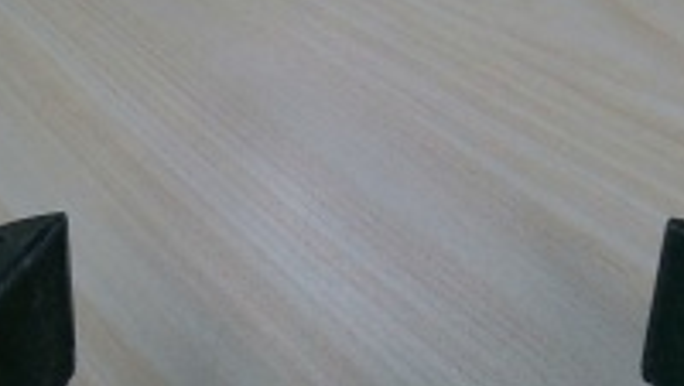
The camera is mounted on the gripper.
(1) distance camera point (459, 97)
Report lengths in millimetres.
Solution: Point (459, 97) appears at a camera distance of 177 mm.
(2) distance camera point (172, 268)
Report lengths in millimetres.
Solution: Point (172, 268) appears at a camera distance of 152 mm.
(3) distance camera point (617, 179)
Report lengths in millimetres.
Solution: Point (617, 179) appears at a camera distance of 163 mm.
(4) distance camera point (610, 169)
Report lengths in millimetres.
Solution: Point (610, 169) appears at a camera distance of 165 mm.
(5) distance camera point (401, 124)
Report lengths in millimetres.
Solution: Point (401, 124) appears at a camera distance of 172 mm.
(6) distance camera point (309, 350)
Report lengths in millimetres.
Solution: Point (309, 350) appears at a camera distance of 142 mm.
(7) How far off is point (90, 206) from whoever took this picture, in millimetres?
Solution: Point (90, 206) lies at roughly 160 mm from the camera.
